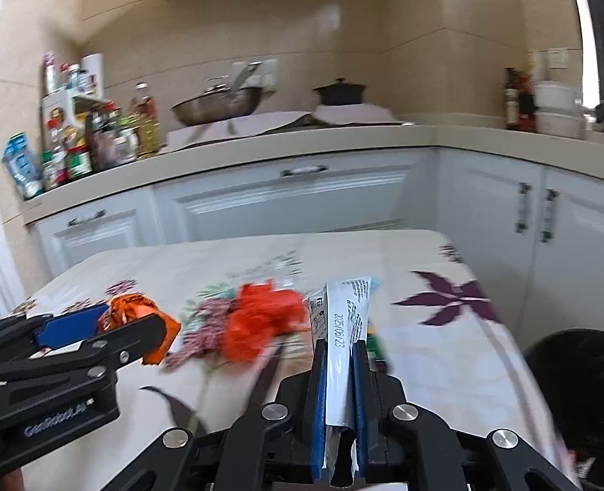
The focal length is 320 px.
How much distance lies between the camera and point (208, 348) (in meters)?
0.28

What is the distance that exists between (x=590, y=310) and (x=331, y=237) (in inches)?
21.68

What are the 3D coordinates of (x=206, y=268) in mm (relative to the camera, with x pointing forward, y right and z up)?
(485, -149, -34)

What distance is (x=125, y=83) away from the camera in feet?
3.60

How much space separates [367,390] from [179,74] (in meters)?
1.41

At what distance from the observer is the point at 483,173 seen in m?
0.72

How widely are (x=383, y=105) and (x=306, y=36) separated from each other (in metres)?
0.48

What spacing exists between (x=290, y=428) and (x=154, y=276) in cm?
47.3

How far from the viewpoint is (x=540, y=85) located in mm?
762

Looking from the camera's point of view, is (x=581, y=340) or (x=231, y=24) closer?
(x=581, y=340)

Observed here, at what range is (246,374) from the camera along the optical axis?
10.03 inches

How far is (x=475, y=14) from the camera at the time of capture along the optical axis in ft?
2.69

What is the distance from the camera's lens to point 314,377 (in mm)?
92

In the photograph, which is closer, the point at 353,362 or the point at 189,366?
the point at 353,362

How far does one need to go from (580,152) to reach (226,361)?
652 millimetres

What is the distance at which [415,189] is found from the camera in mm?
921

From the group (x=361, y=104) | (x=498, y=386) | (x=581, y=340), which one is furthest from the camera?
(x=361, y=104)

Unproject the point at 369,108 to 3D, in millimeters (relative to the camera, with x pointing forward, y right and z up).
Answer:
(996, 216, 465)

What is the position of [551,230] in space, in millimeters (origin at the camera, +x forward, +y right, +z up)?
(531, 525, 43)

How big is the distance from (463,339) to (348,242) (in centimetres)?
28.0

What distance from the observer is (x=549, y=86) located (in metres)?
0.73

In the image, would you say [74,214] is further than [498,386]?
Yes

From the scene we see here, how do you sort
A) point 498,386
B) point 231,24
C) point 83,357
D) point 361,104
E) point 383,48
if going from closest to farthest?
point 83,357 < point 498,386 < point 361,104 < point 231,24 < point 383,48
